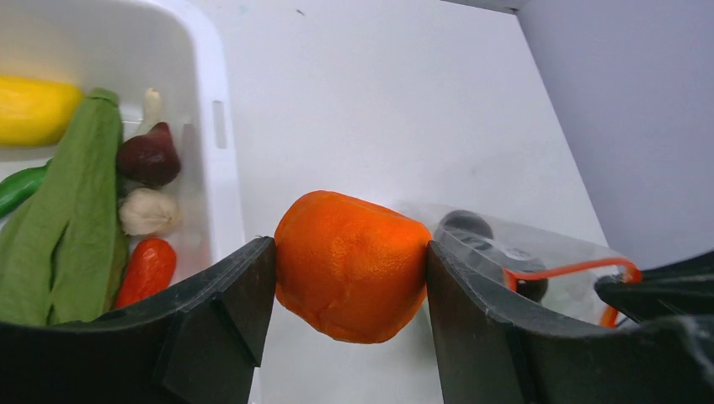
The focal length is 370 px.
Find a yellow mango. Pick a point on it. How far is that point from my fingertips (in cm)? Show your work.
Where the fingertips would meet: at (350, 246), depth ≈ 14.9 cm
Yellow mango: at (38, 101), depth ≈ 29.4 cm
Forward = object depth - fingertip depth = 29.4 - 14.9 = 14.5 cm
Right of the fingertips ≈ -25.9 cm
Down from the fingertips ≈ -10.2 cm
Straight-line distance = √(forward² + right² + down²) = √(14.5² + (-25.9)² + (-10.2)²) = 31.4 cm
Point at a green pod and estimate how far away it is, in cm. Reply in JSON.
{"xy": [21, 184], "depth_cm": 29.7}
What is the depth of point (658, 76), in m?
0.679
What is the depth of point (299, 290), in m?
0.137
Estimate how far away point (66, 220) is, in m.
0.275
